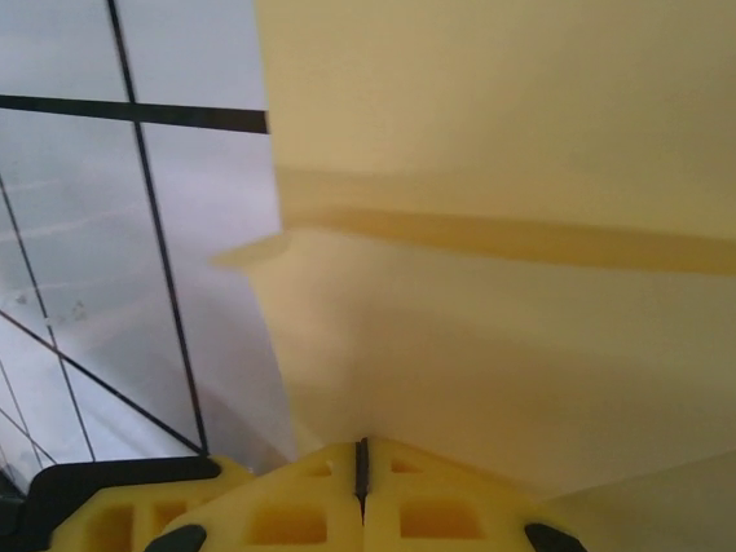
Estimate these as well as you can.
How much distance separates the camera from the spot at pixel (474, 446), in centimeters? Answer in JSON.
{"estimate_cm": 8.6}

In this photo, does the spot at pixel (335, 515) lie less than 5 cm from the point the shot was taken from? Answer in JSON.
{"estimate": false}

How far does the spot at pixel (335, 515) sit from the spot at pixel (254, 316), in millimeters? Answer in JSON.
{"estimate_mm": 55}

